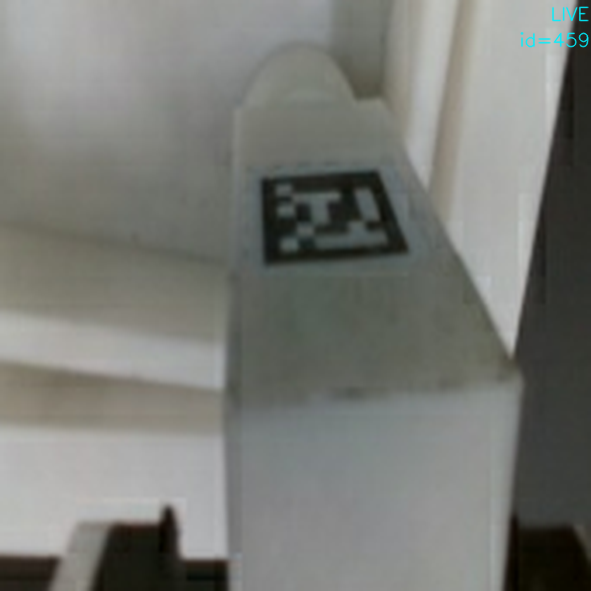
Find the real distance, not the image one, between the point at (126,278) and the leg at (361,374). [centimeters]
Around 9.0 cm.
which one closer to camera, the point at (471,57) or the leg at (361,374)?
I'd say the leg at (361,374).
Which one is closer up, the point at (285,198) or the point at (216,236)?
The point at (285,198) is closer.
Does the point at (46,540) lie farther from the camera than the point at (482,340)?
yep
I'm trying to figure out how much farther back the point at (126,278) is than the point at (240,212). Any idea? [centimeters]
Roughly 5.4 cm.
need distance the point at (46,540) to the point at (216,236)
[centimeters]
5.6 cm
